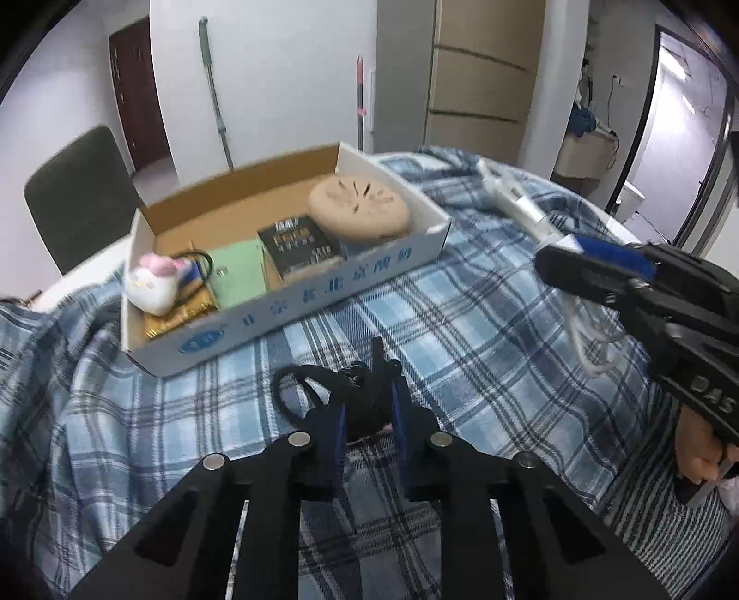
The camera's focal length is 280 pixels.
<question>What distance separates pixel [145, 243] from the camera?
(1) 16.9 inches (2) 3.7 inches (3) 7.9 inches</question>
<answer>3</answer>
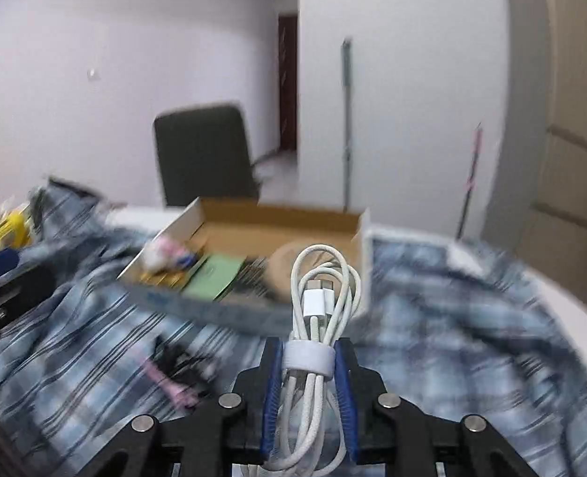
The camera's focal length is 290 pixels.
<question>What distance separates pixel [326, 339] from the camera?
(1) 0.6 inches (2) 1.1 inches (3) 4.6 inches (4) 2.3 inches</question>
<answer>3</answer>
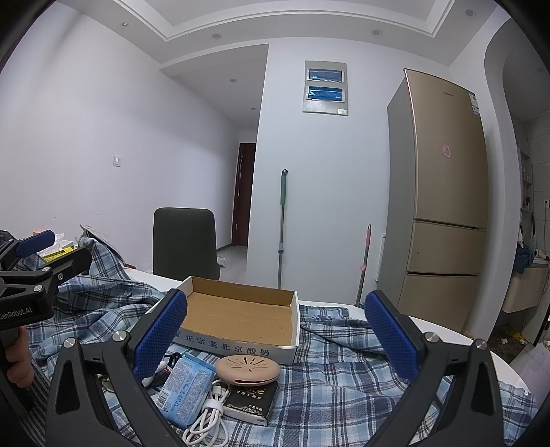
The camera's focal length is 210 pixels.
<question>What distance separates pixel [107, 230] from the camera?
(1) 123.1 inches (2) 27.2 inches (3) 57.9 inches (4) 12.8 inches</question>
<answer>3</answer>
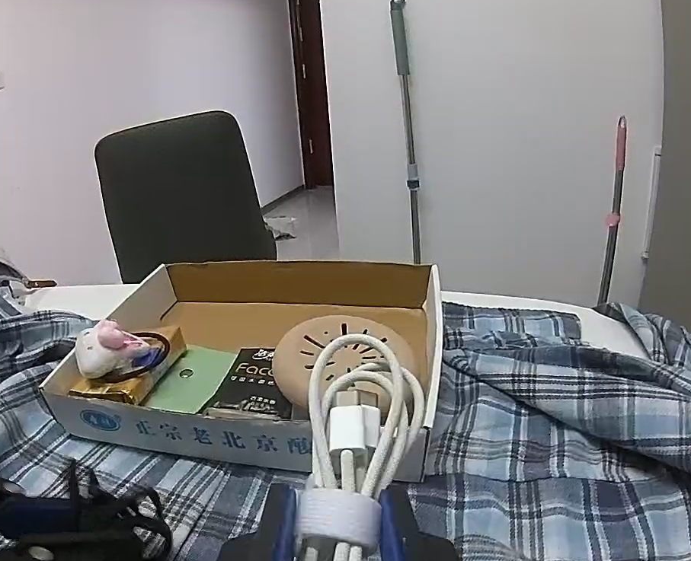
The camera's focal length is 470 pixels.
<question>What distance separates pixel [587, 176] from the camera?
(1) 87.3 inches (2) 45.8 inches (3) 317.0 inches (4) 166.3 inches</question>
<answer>2</answer>
